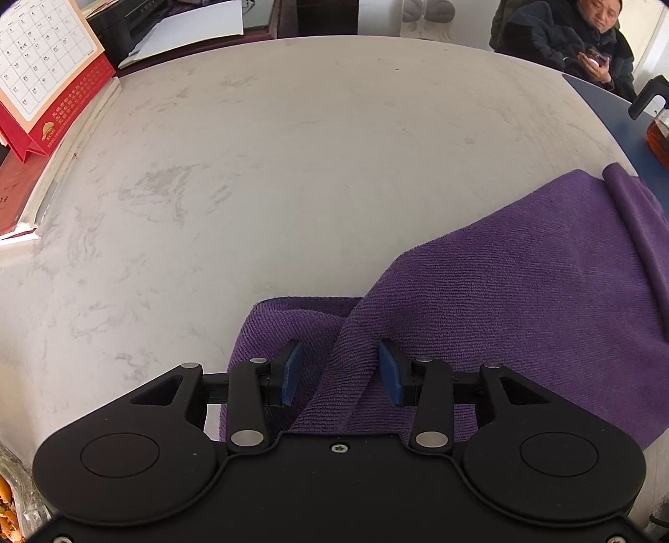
How far is the spot at (149, 133) from me, looking through this camera? Answer in m.
0.266
What's the depth to the spot at (162, 86)? Answer in m.
0.310
Estimate the camera's range to the spot at (436, 169). Answer in m.
0.241
What is the distance between the camera and the spot at (330, 161)? Answer in m.
0.242
